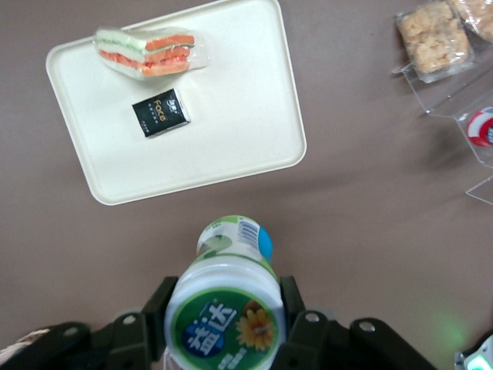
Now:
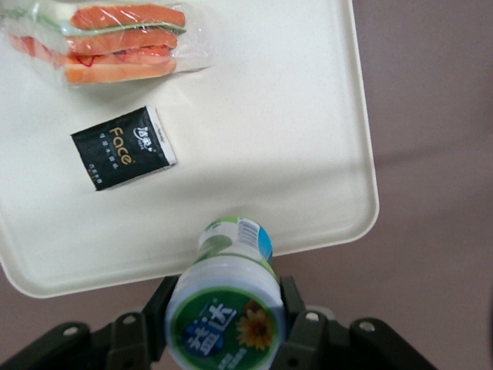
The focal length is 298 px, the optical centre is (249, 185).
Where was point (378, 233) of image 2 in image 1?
[309, 162]
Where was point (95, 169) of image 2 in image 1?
[145, 124]
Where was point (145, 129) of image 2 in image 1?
[173, 101]
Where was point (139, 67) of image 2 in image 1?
[171, 67]
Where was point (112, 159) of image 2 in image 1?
[154, 118]
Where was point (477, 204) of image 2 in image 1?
[366, 144]
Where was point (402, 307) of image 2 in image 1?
[326, 210]
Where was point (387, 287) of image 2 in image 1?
[316, 196]
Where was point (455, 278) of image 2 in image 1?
[357, 190]
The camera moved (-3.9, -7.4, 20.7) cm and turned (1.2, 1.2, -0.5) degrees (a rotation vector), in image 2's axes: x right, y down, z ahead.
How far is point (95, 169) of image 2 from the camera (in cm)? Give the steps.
Same point in image 1: (145, 124)
Lens distortion: small
With the camera's turn undone = (145, 124) rotated by (-1.2, -1.2, 0.5) degrees = (139, 129)
Shift in x = 139 − 95 = 44 px
Pixels from centre = 139 − 249 = -110 px
Depth = (focal length × move right − pixels from centre × move ahead) / shift = (298 × (-3.9) − (-110) × 20.7) / 44 = (-1162.2 − (-2277)) / 44 = 1114.8 / 44 = 25.3 cm
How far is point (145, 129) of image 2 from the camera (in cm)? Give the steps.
Same point in image 1: (173, 101)
Lens distortion: small
With the camera's turn undone = (173, 101) rotated by (-1.2, -1.2, 0.5) degrees = (167, 107)
Shift in x = 167 − 145 = 22 px
Pixels from centre = 167 − 249 = -82 px
Depth = (focal length × move right − pixels from centre × move ahead) / shift = (298 × (-3.9) − (-82) × 20.7) / 22 = (-1162.2 − (-1697.4)) / 22 = 535.2 / 22 = 24.3 cm
